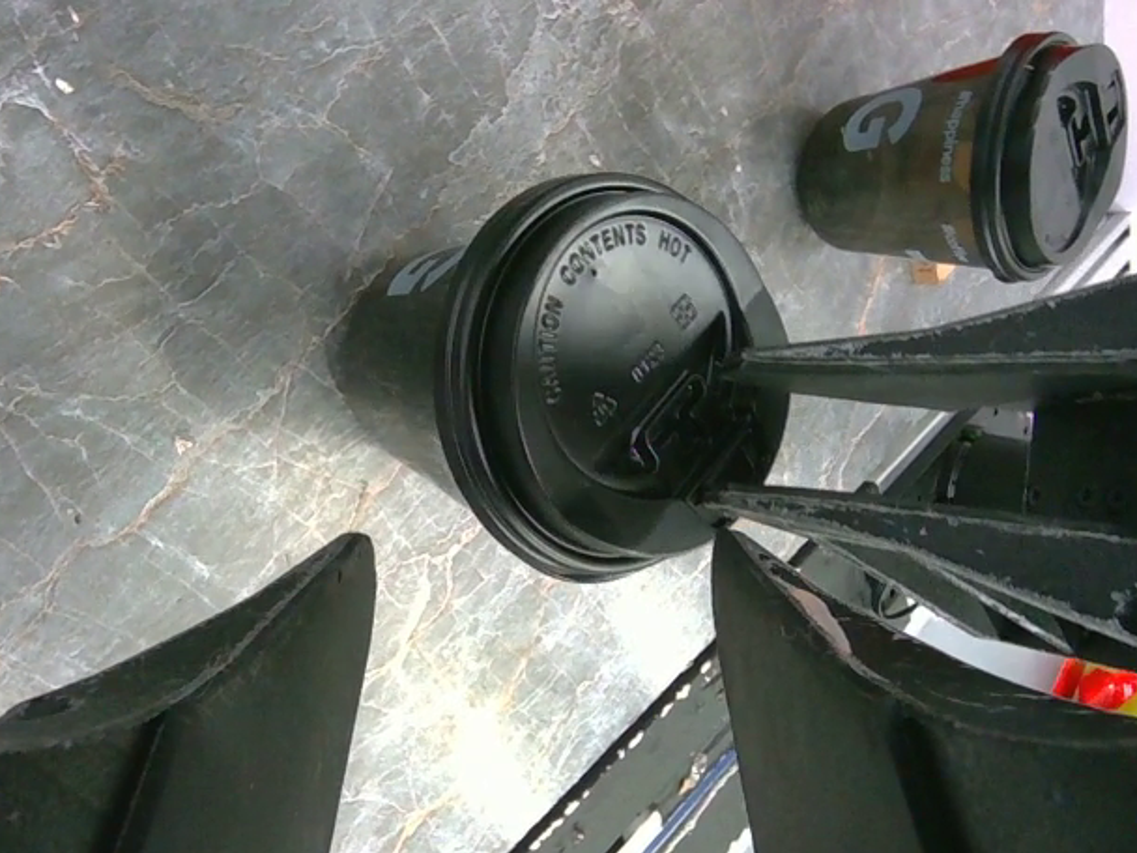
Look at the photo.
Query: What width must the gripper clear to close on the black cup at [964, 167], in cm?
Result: I'd estimate 8.2 cm.
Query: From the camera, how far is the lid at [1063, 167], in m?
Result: It's about 0.297 m away.
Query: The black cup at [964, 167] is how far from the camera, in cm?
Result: Maybe 28.6 cm.
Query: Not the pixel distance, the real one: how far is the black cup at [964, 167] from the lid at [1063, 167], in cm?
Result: About 4.4 cm, straight-line.
